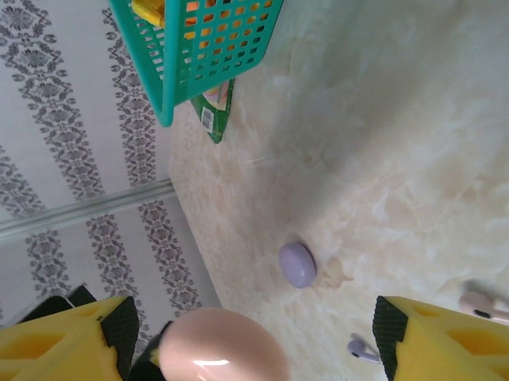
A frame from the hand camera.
Which appears later when sweeping across the photo from left to right, the green packet at x=212, y=105 or the pale pink earbud at x=478, y=305?
the pale pink earbud
If the image is covered over from the bottom upward, is the green packet at x=212, y=105 hidden before the pale pink earbud at x=478, y=305?
no
Which way should I slide the crop box to centre the pale pink earbud at x=478, y=305, left or right?
right
